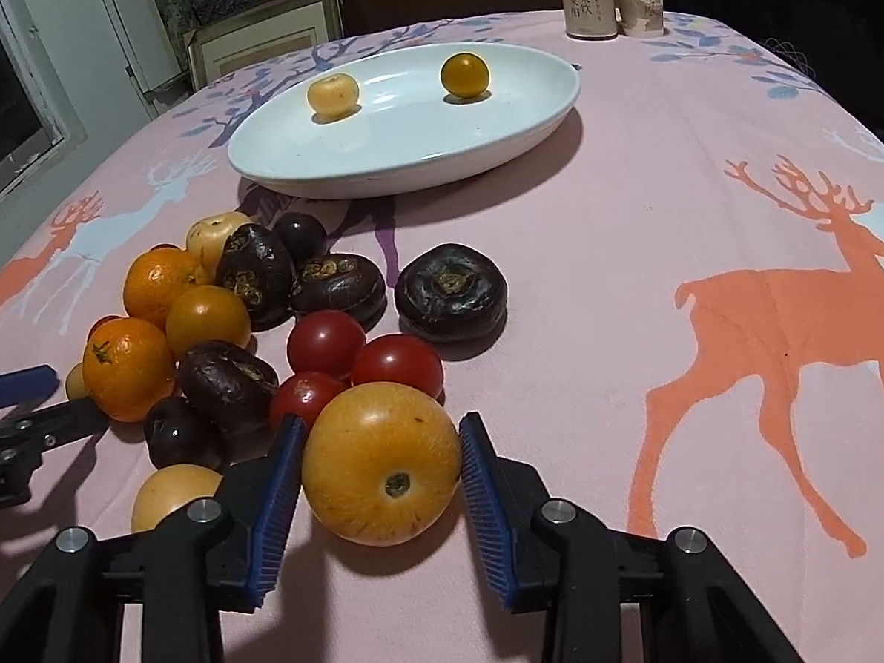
Suppose the frame were flipped horizontally; would the pale yellow round fruit near [382, 458] then be leftward of the darker orange fruit near [127, 354]?
Answer:
yes
Of the two ends of the x-interval covering the darker orange fruit near [127, 354] and the pale yellow round fruit near [382, 458], which, left or right, is set by the darker orange fruit near [127, 354]?
Answer:
left
